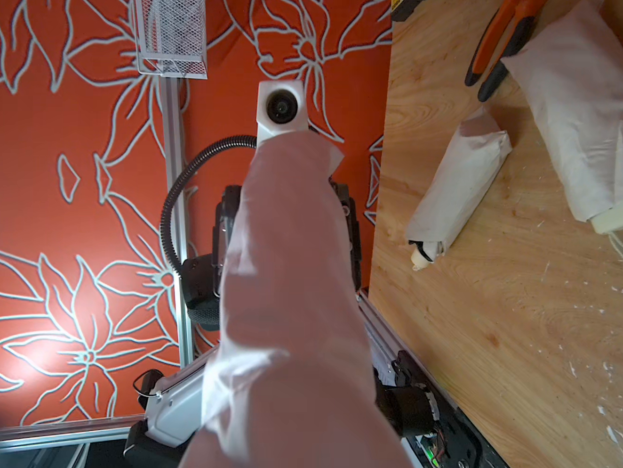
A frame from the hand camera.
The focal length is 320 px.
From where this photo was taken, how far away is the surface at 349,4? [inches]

25.0 inches.

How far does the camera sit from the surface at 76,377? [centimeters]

About 68.0 centimeters from the camera.

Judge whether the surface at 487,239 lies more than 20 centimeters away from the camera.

Yep

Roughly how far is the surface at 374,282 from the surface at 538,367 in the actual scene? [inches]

Just about 15.4 inches.

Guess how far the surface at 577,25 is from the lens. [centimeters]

Roughly 25.8 centimeters.

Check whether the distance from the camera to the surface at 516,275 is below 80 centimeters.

Yep

